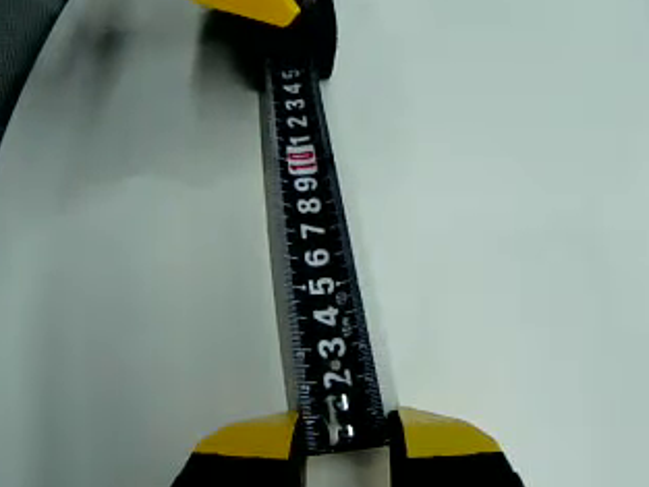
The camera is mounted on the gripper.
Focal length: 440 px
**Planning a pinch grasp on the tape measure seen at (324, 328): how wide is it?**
Approximately 2.5cm.

